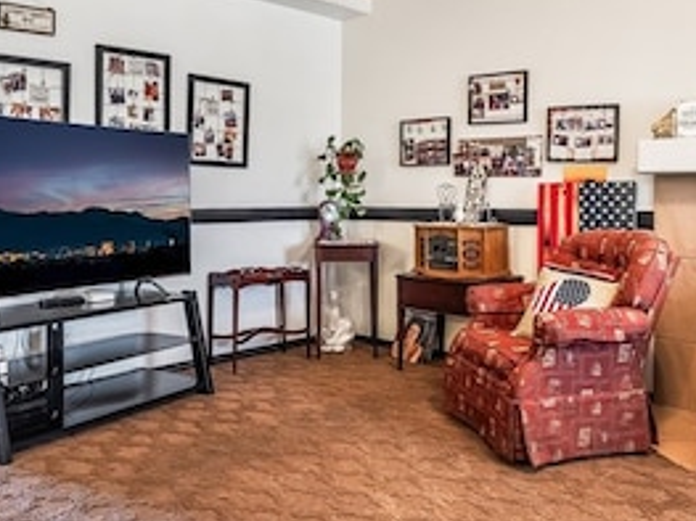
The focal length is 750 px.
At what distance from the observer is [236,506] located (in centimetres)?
273

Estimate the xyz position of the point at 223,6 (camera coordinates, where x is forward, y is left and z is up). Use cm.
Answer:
(474, 82, 169)

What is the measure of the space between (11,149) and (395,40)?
282 centimetres

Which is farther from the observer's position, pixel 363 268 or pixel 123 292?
pixel 363 268

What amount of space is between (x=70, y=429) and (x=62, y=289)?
66 cm

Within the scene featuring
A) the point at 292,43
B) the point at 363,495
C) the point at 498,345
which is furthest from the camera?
the point at 292,43

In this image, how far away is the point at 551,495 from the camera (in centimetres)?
285

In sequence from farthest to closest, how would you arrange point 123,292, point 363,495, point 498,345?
point 123,292, point 498,345, point 363,495

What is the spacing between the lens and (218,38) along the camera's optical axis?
4.74 metres

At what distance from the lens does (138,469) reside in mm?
3075

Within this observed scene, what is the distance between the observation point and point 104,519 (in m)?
2.63

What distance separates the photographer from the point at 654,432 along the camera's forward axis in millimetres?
3455

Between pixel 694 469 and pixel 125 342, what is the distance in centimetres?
273

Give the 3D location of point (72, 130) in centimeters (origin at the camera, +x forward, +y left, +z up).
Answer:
(359, 135, 65)

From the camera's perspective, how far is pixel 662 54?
3.95 metres

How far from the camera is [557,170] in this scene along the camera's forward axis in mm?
4428

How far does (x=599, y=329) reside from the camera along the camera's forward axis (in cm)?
310

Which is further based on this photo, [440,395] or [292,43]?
[292,43]

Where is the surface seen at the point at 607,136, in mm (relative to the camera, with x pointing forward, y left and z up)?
(4182, -1476, 725)

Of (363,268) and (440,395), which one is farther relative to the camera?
(363,268)

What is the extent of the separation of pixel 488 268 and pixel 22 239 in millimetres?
2580

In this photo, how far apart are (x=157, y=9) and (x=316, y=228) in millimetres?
1936

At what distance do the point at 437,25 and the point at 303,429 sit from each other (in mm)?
2872
